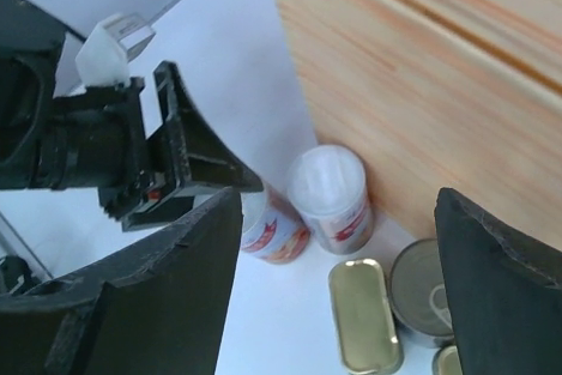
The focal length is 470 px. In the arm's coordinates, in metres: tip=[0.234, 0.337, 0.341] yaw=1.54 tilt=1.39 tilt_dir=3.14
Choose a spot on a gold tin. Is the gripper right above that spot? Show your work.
Gold tin: at (369, 345)
Where the gripper would land: (384, 321)
Offset right in the picture ~ -0.012 m
Offset up in the picture ~ -0.018 m
Picture right, in the arm's axes = (cos(yaw), sin(yaw)) = (cos(1.54), sin(1.54)) = (0.031, 1.000)
Picture up, in the arm's axes = (-sin(yaw), cos(yaw)) = (-1.000, 0.031)
Move = offset right * picture right + offset up * picture up = -0.012 * (0.031, 1.000) + (-0.018) * (-1.000, 0.031) = (0.018, -0.013) m
Target = tip + move = (0.234, 0.337) + (0.018, -0.013) = (0.252, 0.324) m
Length of the move = sqrt(0.018**2 + (-0.013)**2) = 0.022 m
Lined up (within 0.02 m)? 0.022 >= 0.02, so no
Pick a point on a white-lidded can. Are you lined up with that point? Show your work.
White-lidded can: at (327, 192)
Where the gripper would land: (384, 321)
Offset right in the picture ~ -0.038 m
Offset up in the picture ~ 0.092 m
Picture right, in the arm's axes = (cos(yaw), sin(yaw)) = (cos(1.54), sin(1.54)) = (0.031, 1.000)
Picture up, in the arm's axes = (-sin(yaw), cos(yaw)) = (-1.000, 0.031)
Move = offset right * picture right + offset up * picture up = -0.038 * (0.031, 1.000) + 0.092 * (-1.000, 0.031) = (-0.093, -0.035) m
Target = tip + move = (0.234, 0.337) + (-0.093, -0.035) = (0.141, 0.302) m
Length of the move = sqrt((-0.093)**2 + (-0.035)**2) = 0.099 m
Lined up (within 0.02 m)? 0.099 >= 0.02, so no
